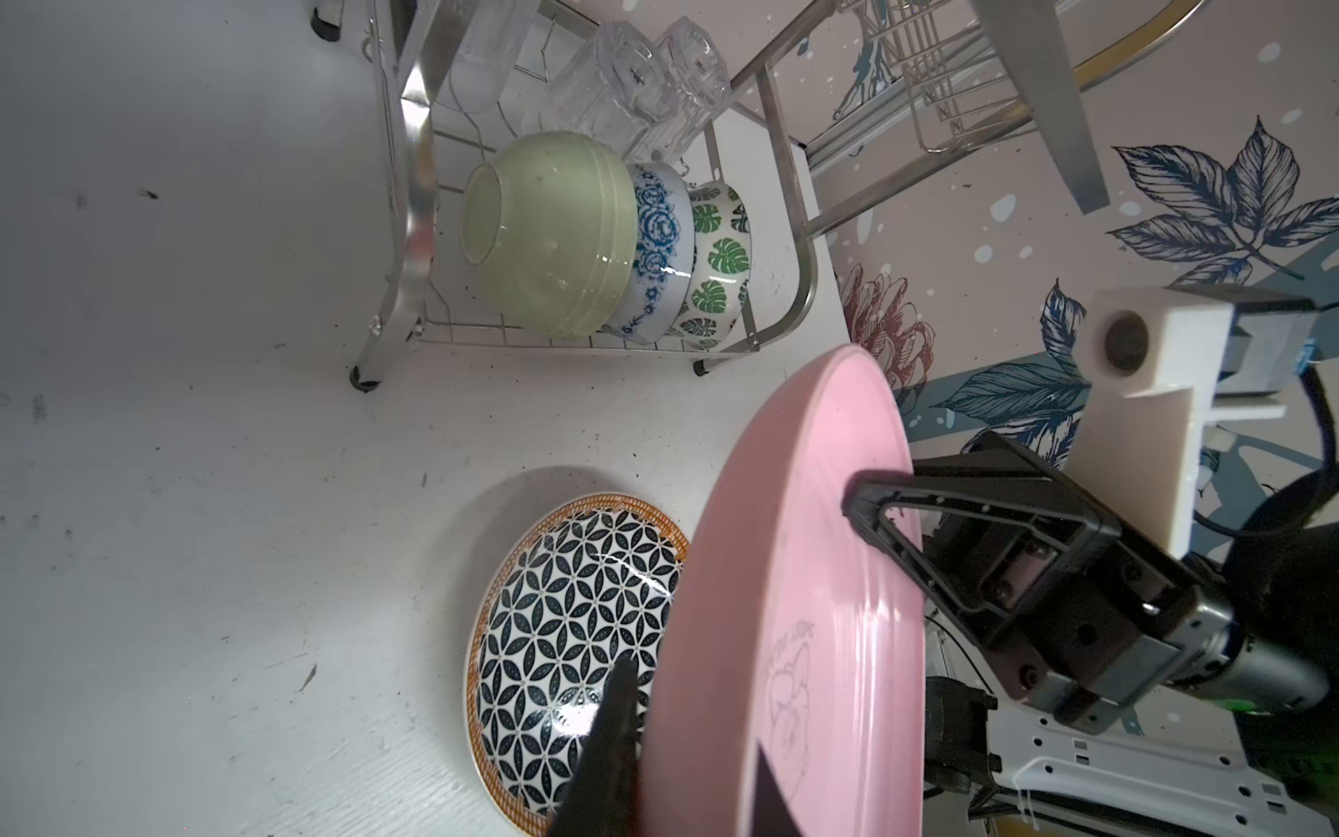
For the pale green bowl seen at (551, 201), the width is 97 millimetres.
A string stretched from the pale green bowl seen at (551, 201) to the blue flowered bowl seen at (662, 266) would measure 75 millimetres.
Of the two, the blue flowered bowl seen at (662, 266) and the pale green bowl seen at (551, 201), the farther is the blue flowered bowl.
